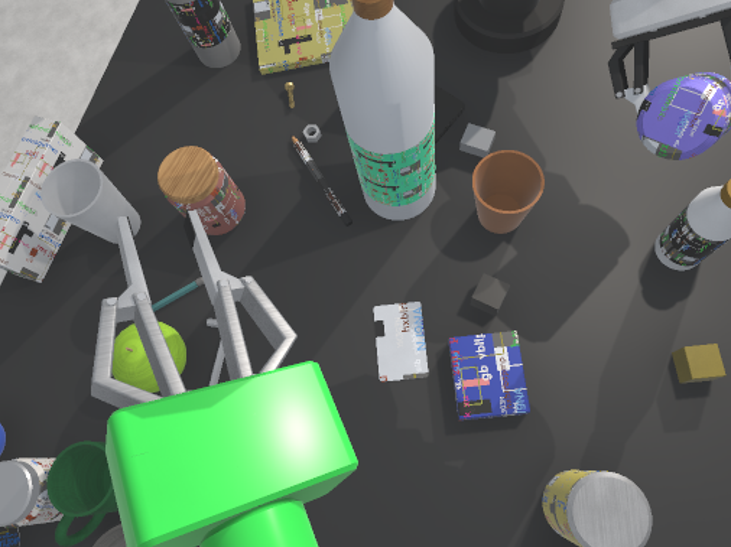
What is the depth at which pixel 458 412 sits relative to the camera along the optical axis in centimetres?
58.3

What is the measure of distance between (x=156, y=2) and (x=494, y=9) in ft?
1.586

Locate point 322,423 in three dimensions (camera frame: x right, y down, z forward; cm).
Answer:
(-2.2, 7.7, 29.3)

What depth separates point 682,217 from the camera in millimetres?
566

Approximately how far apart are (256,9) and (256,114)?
0.532 ft

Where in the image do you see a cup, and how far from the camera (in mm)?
[78, 191], 679 mm

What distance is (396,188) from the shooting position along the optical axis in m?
0.607

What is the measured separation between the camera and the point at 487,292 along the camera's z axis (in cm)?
61.4

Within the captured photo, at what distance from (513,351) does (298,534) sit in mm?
380

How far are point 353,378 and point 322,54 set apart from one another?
428 mm

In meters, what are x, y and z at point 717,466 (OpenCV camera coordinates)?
(0.349, 0.192, 0.562)

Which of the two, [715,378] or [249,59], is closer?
[715,378]

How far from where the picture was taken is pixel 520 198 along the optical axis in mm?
659

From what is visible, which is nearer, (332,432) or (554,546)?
(332,432)

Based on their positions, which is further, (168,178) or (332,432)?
(168,178)

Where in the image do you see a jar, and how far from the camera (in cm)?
(201, 189), 61.4 cm

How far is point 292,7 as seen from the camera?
792mm

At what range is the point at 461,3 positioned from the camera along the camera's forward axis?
2.402ft

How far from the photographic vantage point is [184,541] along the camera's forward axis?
0.263m
